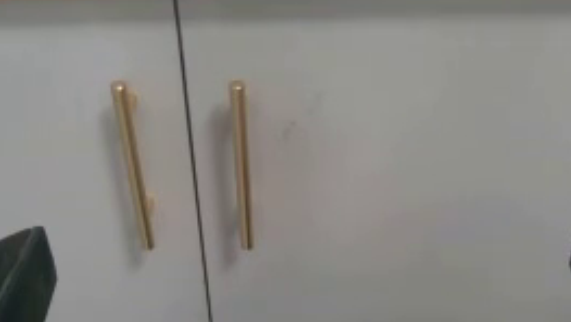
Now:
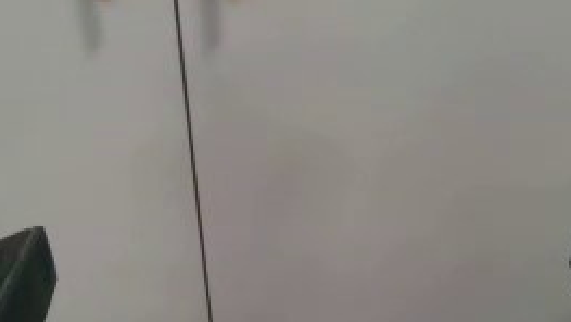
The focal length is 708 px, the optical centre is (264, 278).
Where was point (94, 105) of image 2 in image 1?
[134, 302]
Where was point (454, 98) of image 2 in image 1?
[421, 296]
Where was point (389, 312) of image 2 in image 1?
out of view
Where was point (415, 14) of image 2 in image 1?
[388, 245]
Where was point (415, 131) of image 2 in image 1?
[390, 317]
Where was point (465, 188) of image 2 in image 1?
out of view
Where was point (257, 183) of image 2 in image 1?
out of view
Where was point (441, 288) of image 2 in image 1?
out of view
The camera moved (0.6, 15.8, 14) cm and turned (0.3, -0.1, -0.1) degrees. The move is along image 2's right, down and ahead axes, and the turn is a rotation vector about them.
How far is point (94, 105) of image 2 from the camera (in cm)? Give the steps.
In image 1: (134, 302)
Lens distortion: small
Without the rotation = (134, 302) rotated by (-0.3, 0.1, 0.1) degrees = (135, 305)
Parallax in y = 305 − 105 = 200 px
Pixels from centre = 305 − 278 = 27 px
Depth = (focal length × move down − pixels from centre × move ahead) / parallax = (708 × 15.8 − 27 × 14) / 200 = (11186.4 − 378) / 200 = 10808.4 / 200 = 54.0 cm
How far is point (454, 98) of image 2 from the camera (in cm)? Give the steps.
In image 1: (421, 296)
Lens distortion: small
Without the rotation = (421, 296) rotated by (-0.3, 0.1, 0.1) degrees = (422, 300)
Parallax in y = 300 − 98 = 202 px
Pixels from centre = 300 − 278 = 22 px
Depth = (focal length × move down − pixels from centre × move ahead) / parallax = (708 × 15.8 − 22 × 14) / 202 = (11186.4 − 308) / 202 = 10878.4 / 202 = 53.9 cm
